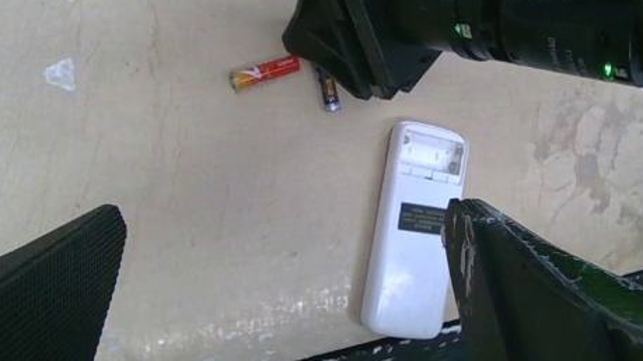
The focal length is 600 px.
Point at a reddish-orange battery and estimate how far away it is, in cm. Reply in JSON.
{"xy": [264, 72], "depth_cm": 35.5}
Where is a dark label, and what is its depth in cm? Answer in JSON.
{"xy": [420, 218], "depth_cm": 37.8}
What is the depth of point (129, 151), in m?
0.330
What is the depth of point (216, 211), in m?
0.346
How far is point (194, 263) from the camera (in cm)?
33.9
